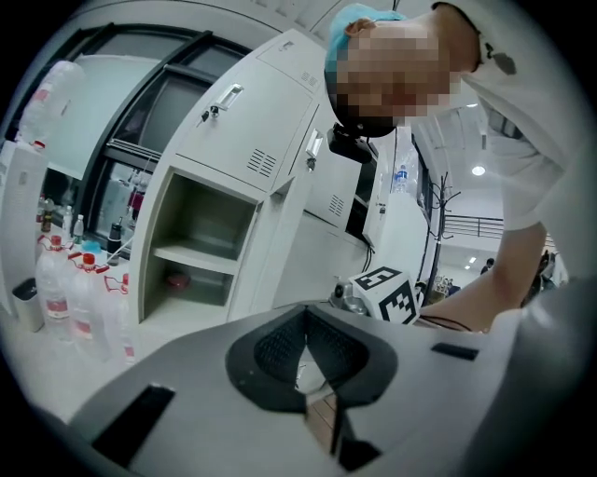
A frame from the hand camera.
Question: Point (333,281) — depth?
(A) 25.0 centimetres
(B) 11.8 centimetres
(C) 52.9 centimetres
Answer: C

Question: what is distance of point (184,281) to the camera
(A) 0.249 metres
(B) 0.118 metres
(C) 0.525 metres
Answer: C

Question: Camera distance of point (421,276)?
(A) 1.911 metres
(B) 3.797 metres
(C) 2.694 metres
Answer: B

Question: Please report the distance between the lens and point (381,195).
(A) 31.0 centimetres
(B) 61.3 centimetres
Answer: B

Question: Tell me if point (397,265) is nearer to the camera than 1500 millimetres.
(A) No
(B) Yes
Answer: B

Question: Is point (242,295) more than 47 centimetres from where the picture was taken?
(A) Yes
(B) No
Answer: B

